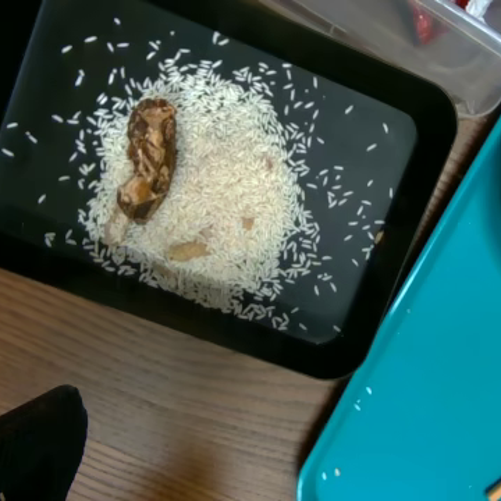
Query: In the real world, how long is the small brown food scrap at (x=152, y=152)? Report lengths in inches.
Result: Approximately 2.9 inches
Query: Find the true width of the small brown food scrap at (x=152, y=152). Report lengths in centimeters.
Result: Approximately 2.6 centimeters
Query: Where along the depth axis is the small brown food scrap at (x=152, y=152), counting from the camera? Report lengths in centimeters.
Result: Approximately 26.1 centimeters
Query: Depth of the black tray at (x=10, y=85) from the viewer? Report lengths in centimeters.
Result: Approximately 27.3 centimeters
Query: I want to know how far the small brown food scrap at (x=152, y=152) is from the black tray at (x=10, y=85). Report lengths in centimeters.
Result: Approximately 10.2 centimeters
